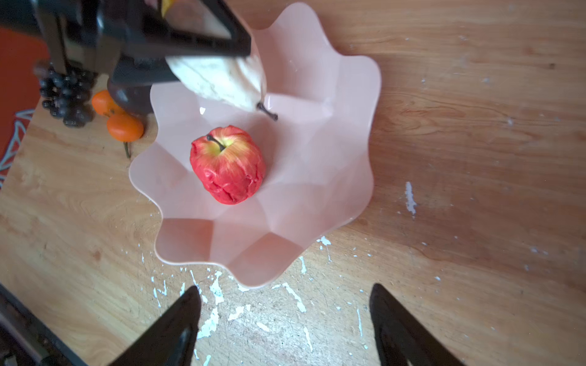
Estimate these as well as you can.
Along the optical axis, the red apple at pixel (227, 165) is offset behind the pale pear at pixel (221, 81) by 3.2cm.
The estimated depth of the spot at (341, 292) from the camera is 20.2cm.
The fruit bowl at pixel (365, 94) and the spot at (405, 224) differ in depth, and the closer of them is the fruit bowl at pixel (365, 94).
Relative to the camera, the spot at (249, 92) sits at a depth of 15.3cm.
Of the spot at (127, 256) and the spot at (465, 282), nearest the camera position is the spot at (465, 282).
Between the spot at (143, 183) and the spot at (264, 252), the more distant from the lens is the spot at (143, 183).
